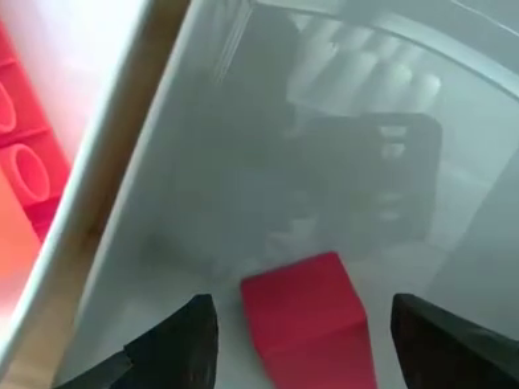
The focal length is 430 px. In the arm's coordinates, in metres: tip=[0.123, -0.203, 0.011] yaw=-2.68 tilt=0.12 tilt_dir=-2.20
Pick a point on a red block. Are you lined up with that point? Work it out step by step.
Red block: at (305, 311)
Spot straight below the gripper: (305, 295)
Offset right in the image ≈ 0.000 m
Offset up in the image ≈ -0.003 m
Image right, in the arm's axes = (cos(yaw), sin(yaw)) = (cos(-2.68), sin(-2.68)) = (-0.895, -0.445)
Image up, in the arm's axes = (-sin(yaw), cos(yaw)) = (0.445, -0.895)
Move = offset right × image right + offset up × image up = 0.000 × (-0.895, -0.445) + (-0.003) × (0.445, -0.895) = (-0.001, 0.003) m
New position = tip + move = (0.123, -0.203) + (-0.001, 0.003) = (0.122, -0.200) m
Length of the move = √((-0.001)² + 0.003²) = 0.003 m
Lined up (within 0.02 m)? 0.003 < 0.02, so yes
